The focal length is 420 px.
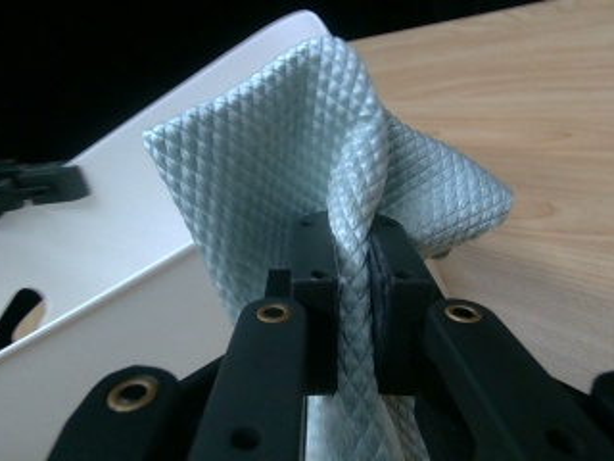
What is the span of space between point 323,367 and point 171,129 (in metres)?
0.059

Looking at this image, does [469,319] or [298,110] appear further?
[298,110]

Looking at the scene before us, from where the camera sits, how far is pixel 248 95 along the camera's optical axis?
3.76 inches

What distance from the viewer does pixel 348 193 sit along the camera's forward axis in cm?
9.7

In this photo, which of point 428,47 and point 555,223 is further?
point 428,47

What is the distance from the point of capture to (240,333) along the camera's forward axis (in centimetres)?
6.6

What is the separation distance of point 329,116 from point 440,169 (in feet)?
0.119

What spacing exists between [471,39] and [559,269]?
304 mm

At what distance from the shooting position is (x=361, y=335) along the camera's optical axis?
0.082 m

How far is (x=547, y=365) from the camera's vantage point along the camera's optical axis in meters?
0.184

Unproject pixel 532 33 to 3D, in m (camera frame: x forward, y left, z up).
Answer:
(0.372, -0.201, 0.176)

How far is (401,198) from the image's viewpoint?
11.7 centimetres

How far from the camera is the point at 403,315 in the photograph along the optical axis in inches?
2.97

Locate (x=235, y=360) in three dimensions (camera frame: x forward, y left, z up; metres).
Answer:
(0.060, 0.010, -0.019)

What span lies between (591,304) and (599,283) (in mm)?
12

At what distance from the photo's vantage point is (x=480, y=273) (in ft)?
0.765

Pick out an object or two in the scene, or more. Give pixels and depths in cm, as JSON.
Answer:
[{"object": "pale blue-green quilted cloth", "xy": [319, 173], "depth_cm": 11.0}]

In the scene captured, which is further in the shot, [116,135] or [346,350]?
[116,135]
